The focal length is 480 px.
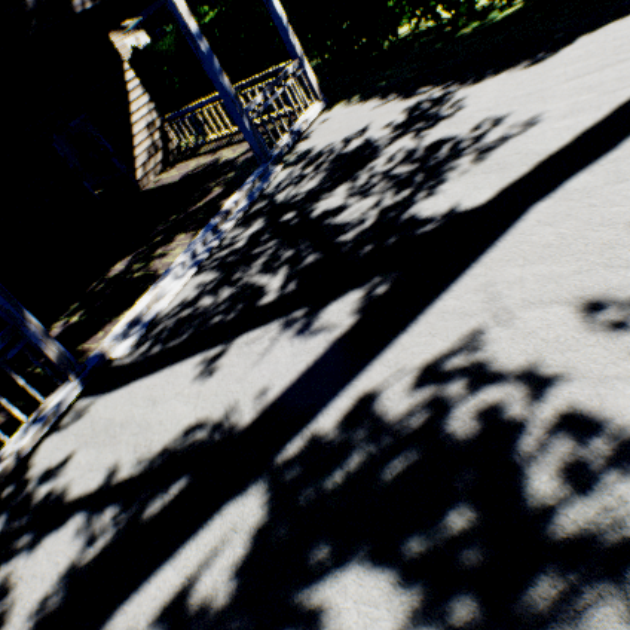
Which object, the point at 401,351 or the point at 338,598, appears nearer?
the point at 338,598

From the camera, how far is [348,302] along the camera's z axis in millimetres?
4773

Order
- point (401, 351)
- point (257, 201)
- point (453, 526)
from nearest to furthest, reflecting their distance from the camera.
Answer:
point (453, 526)
point (401, 351)
point (257, 201)

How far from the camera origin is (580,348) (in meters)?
3.33

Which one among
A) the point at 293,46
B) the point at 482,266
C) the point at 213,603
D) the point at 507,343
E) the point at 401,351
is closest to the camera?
the point at 213,603

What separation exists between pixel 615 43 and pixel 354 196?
155 inches

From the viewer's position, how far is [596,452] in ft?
9.39

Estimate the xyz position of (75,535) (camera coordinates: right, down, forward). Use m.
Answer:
(-2.05, 1.83, 4.19)

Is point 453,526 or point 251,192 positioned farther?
point 251,192

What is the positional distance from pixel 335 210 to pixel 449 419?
12.0ft

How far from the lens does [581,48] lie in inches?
254

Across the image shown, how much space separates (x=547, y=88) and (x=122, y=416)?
6553 mm

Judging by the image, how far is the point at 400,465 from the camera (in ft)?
10.9

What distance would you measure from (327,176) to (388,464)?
16.5 feet

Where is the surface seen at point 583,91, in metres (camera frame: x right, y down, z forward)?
(3.19, -2.71, 5.63)

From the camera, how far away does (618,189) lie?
4.20m

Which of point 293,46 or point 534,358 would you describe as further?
point 293,46

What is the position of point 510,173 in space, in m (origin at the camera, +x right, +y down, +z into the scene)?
(2.08, -1.55, 5.10)

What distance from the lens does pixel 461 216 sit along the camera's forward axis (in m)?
4.95

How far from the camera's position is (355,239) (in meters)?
5.54

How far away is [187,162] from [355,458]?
1024cm

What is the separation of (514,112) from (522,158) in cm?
124

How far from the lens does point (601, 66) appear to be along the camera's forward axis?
587 cm
